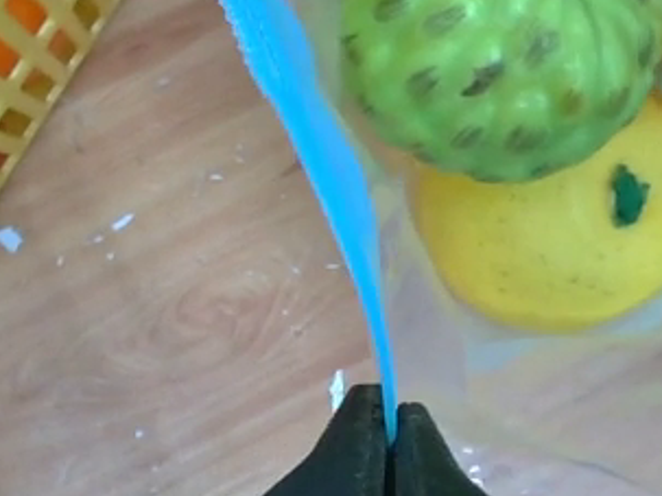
the point at (553,193) range from camera:
22 cm
depth offset the point at (477,444) relative to the point at (628,84):
15 cm
depth to the point at (510,202):
23 cm
z offset the point at (51,151) from the point at (623,18):
15 cm
the point at (289,374) range from camera:
32 cm
distance from the point at (477,444) to the point at (623,18):
20 cm
the point at (51,151)–the point at (510,202) distance:
18 cm
